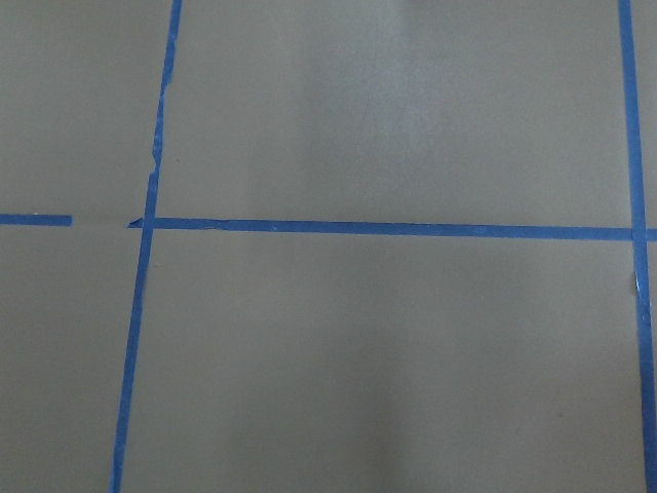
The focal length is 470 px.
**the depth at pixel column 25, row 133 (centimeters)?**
~44.0 cm

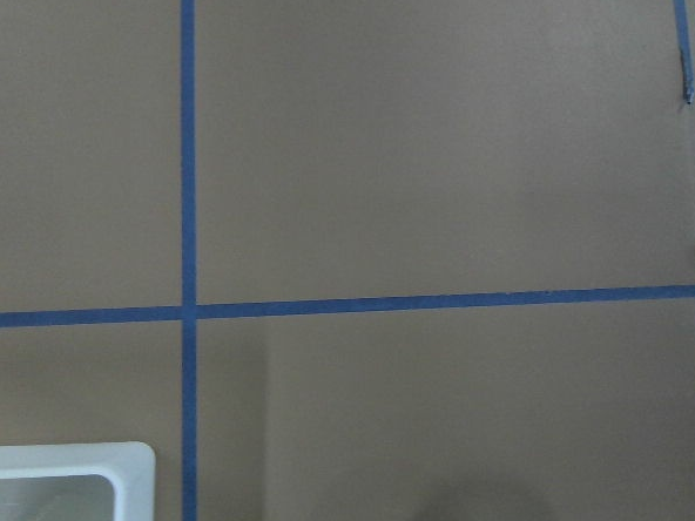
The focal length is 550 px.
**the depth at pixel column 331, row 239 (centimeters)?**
~40.1 cm

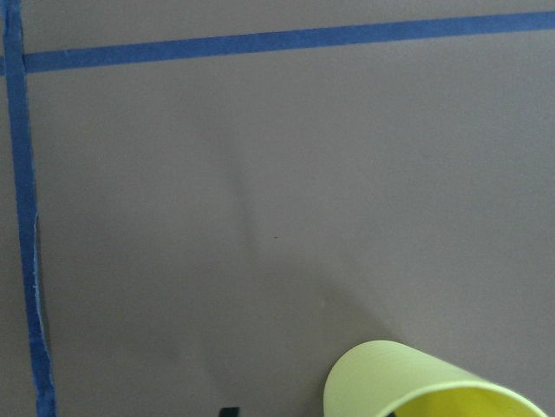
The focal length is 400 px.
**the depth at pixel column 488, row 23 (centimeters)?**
~20.9 cm

